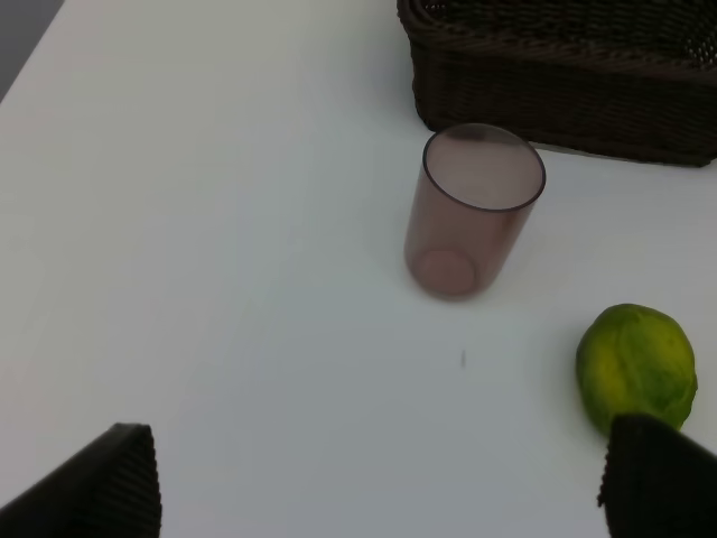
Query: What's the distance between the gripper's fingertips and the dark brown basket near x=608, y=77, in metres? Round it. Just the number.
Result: 0.40
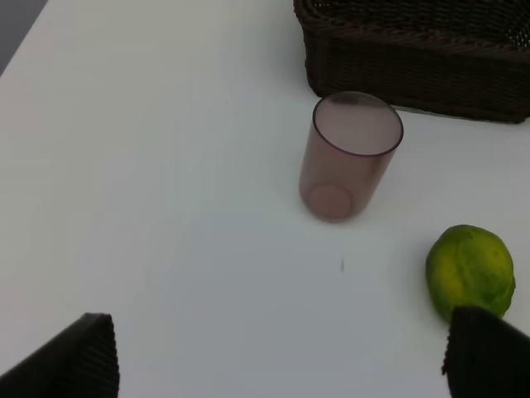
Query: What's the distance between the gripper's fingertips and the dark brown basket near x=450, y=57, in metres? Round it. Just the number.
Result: 0.40
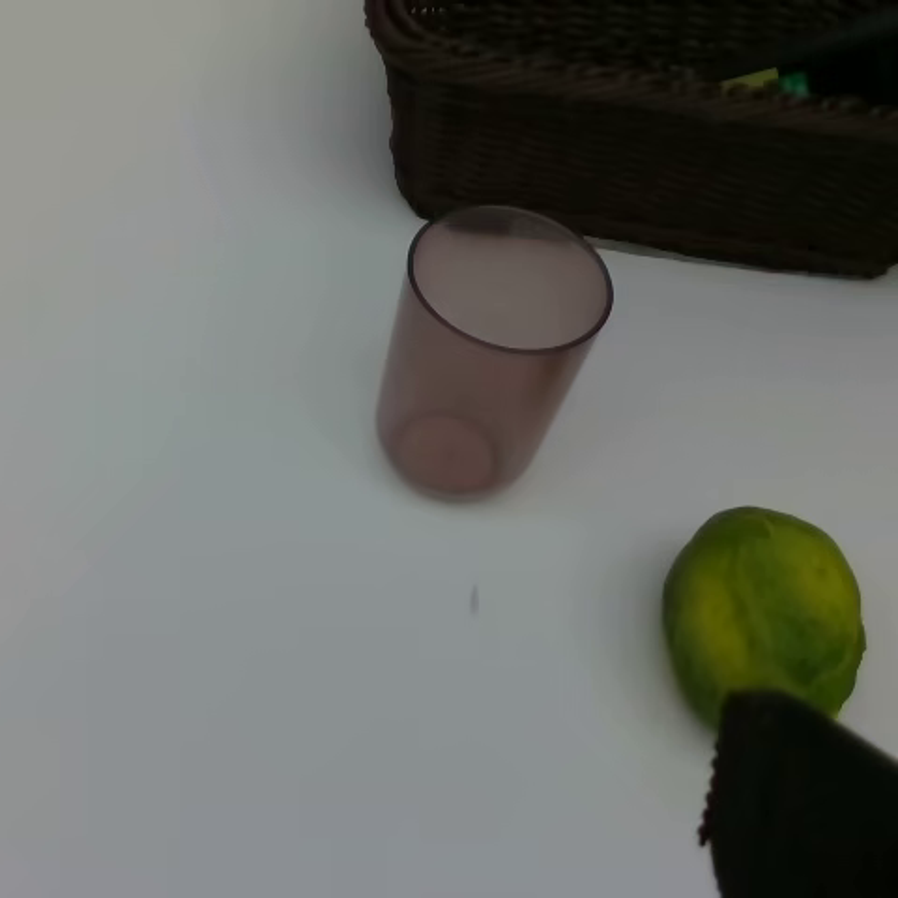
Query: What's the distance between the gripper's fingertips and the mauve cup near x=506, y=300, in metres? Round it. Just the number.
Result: 0.30
